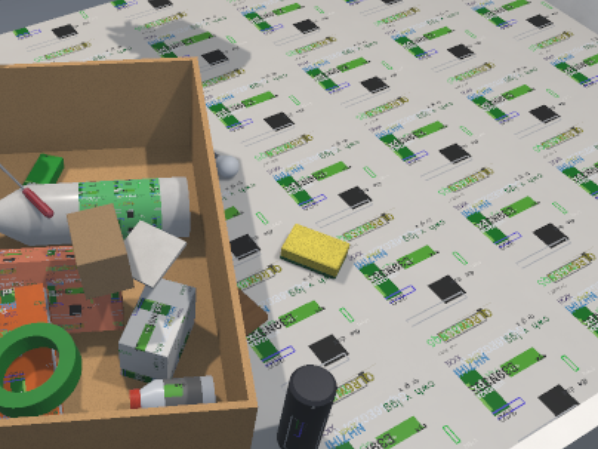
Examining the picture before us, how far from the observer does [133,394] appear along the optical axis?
0.910 m

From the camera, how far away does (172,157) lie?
126.1 centimetres

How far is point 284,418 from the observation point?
0.888 metres

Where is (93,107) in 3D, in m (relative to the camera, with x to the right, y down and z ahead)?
(-0.321, -0.184, 1.190)

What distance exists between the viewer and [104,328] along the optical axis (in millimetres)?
970

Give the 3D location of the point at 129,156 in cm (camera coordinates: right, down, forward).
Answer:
(-27.9, -11.3, 125.1)

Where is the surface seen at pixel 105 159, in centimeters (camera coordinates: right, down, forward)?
(-31.6, -10.7, 124.0)

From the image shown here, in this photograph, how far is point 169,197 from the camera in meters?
1.082

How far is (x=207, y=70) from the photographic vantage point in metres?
1.436

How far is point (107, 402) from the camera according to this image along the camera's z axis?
0.941 meters

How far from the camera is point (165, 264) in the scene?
0.934m

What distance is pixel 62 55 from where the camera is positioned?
4.653 feet
